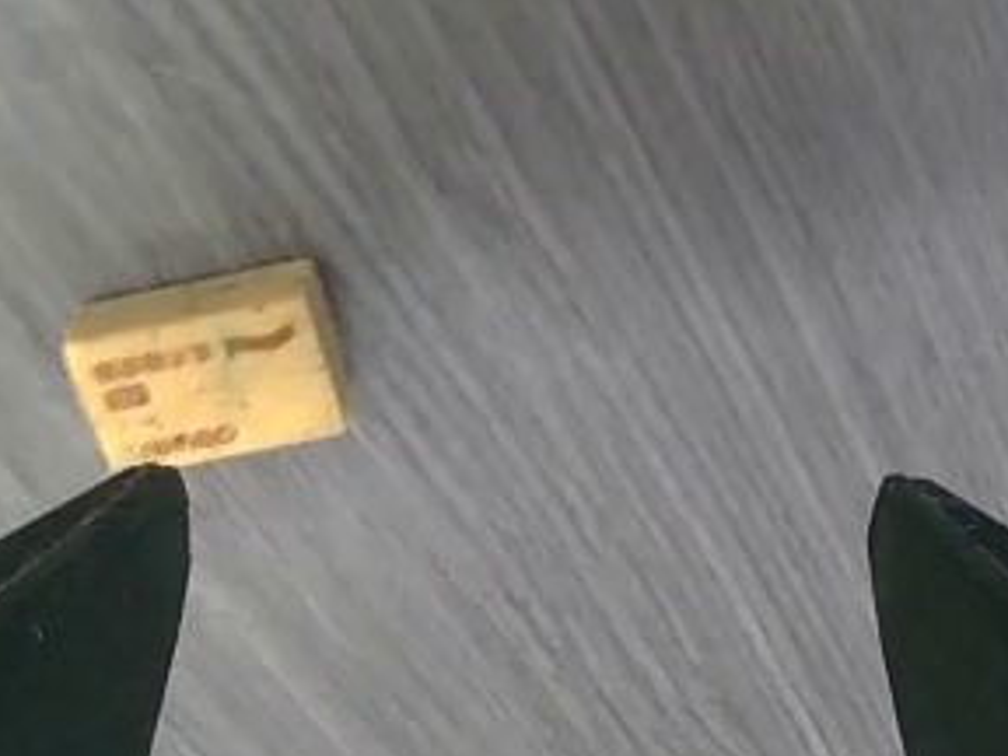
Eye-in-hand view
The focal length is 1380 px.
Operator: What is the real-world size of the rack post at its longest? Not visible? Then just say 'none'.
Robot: none
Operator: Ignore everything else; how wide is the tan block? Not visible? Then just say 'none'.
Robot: 0.9in
